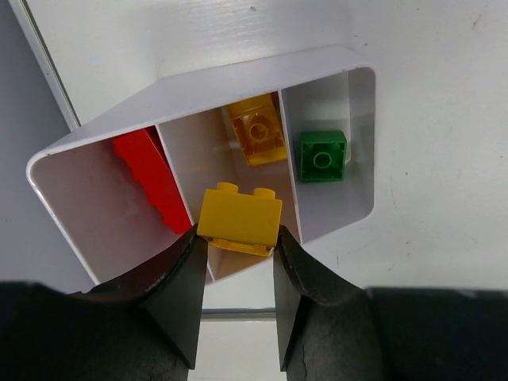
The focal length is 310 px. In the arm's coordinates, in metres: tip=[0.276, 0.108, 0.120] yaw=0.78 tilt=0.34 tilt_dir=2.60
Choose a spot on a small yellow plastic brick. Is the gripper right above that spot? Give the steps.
Small yellow plastic brick: pixel (240, 214)
Where the gripper would land: (240, 229)
Error right in the image ≈ 0.002 m
Error up in the image ≈ 0.018 m
Image right, in the arm's axes = (cos(yaw), sin(yaw)) = (cos(0.78), sin(0.78)) = (0.711, 0.703)
Image up, in the arm's axes = (-sin(yaw), cos(yaw)) = (-0.703, 0.711)
Move = error right * image right + error up * image up = 0.002 * (0.711, 0.703) + 0.018 * (-0.703, 0.711) = (-0.011, 0.014) m
New position = tip + move = (0.276, 0.108) + (-0.011, 0.014) = (0.265, 0.122) m
Length of the move = sqrt((-0.011)^2 + 0.014^2) = 0.018 m
Lined up (within 0.02 m)? 0.018 < 0.02, so yes
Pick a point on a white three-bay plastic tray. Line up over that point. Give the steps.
White three-bay plastic tray: pixel (360, 159)
Where the gripper would land: (240, 229)
Error right in the image ≈ 0.072 m
Error up in the image ≈ 0.003 m
Image right, in the arm's axes = (cos(yaw), sin(yaw)) = (cos(0.78), sin(0.78)) = (0.711, 0.703)
Image up, in the arm's axes = (-sin(yaw), cos(yaw)) = (-0.703, 0.711)
Move = error right * image right + error up * image up = 0.072 * (0.711, 0.703) + 0.003 * (-0.703, 0.711) = (0.049, 0.053) m
New position = tip + move = (0.276, 0.108) + (0.049, 0.053) = (0.325, 0.161) m
Length of the move = sqrt(0.049^2 + 0.053^2) = 0.072 m
Lined up before the move (within 0.02 m)? 0.072 >= 0.02, so no
